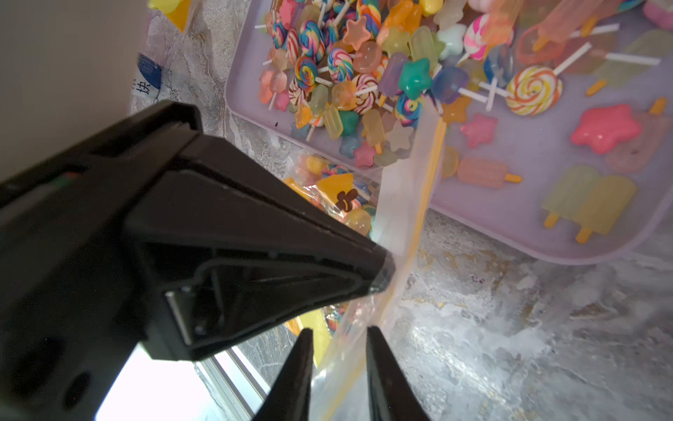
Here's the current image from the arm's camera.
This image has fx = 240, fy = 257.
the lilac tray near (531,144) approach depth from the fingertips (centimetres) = 8
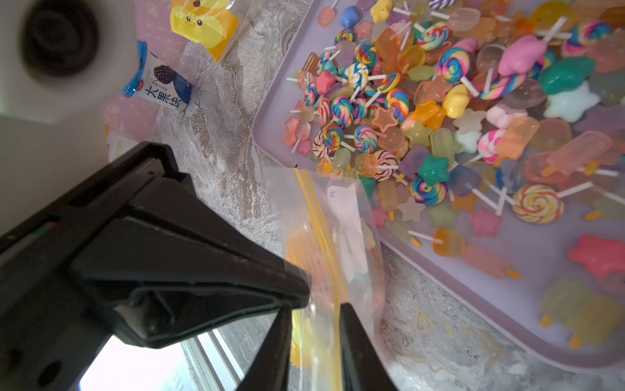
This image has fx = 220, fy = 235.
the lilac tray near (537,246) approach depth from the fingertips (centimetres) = 6
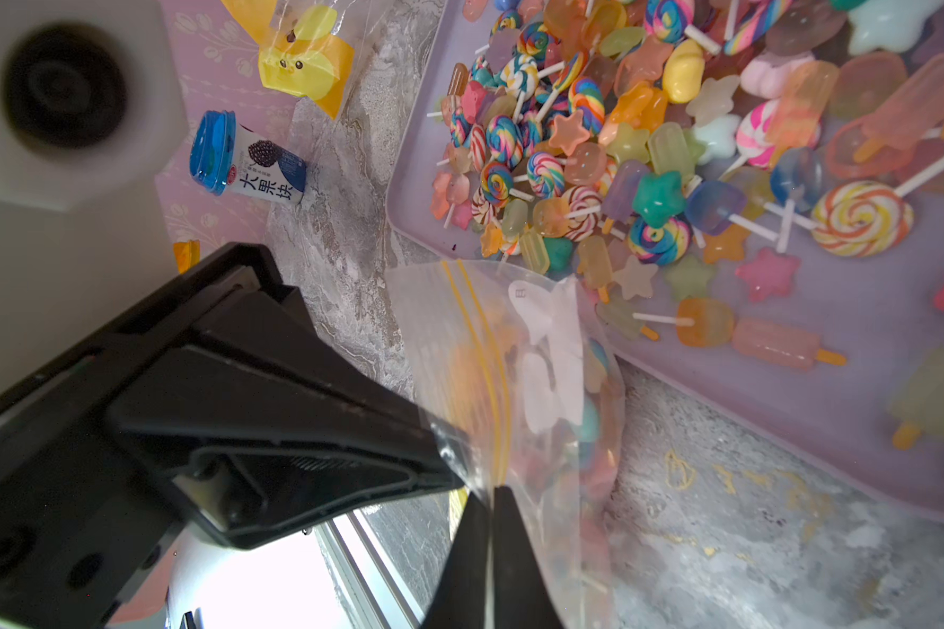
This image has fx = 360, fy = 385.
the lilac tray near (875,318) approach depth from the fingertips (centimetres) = 5
